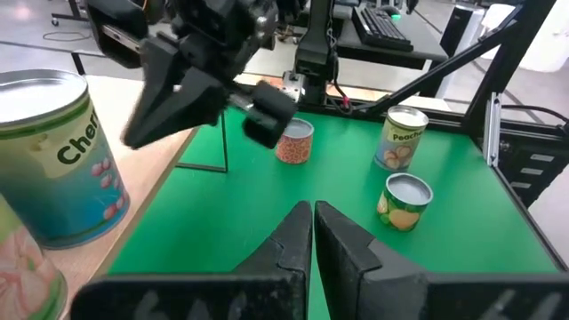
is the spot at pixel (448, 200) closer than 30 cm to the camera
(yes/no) no
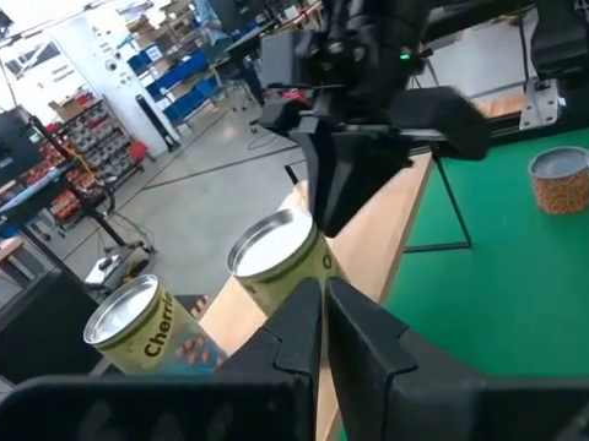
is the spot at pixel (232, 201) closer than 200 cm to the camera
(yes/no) no
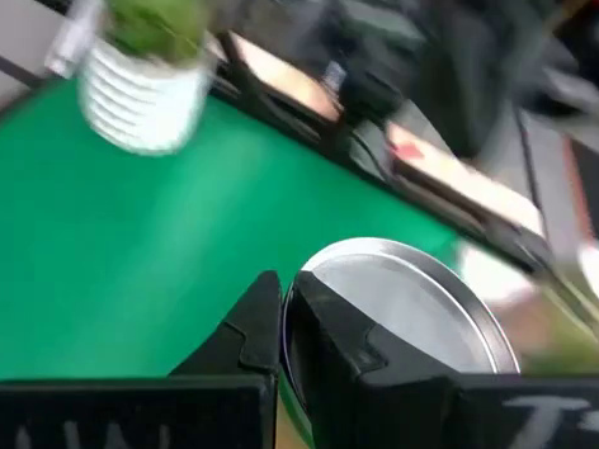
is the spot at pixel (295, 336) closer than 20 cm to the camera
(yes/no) yes
